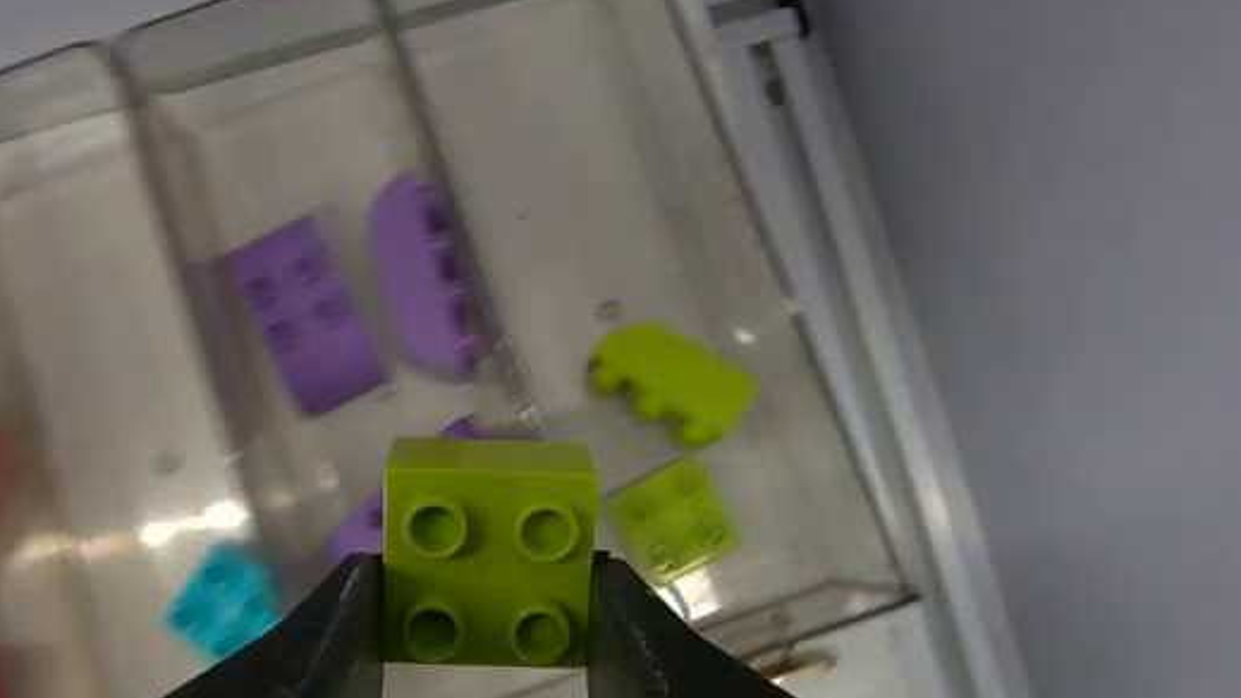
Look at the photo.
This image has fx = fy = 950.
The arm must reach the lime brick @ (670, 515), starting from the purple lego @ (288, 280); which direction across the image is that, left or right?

right

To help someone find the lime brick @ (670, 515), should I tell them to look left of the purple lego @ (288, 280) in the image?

no

